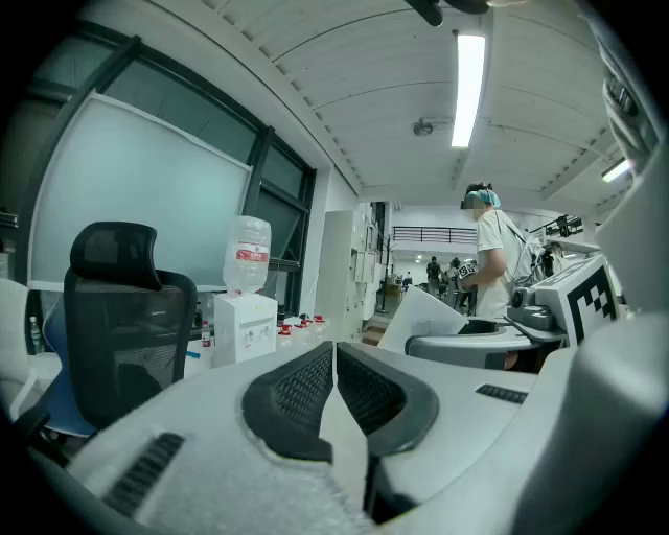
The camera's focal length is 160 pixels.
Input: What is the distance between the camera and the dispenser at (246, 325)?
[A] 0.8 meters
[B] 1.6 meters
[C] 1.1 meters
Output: [A]
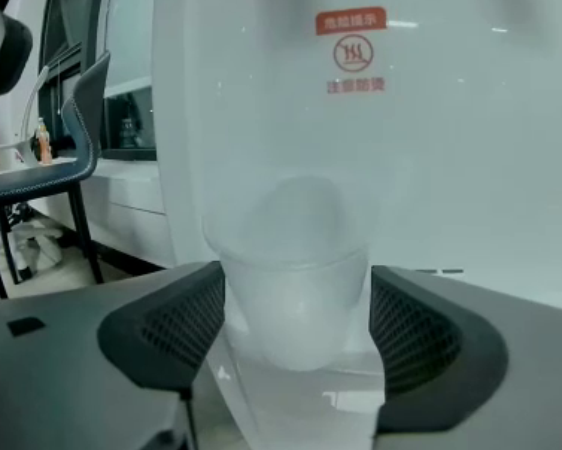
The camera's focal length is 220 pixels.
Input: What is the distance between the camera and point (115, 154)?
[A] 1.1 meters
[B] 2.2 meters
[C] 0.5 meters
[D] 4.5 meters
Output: [A]
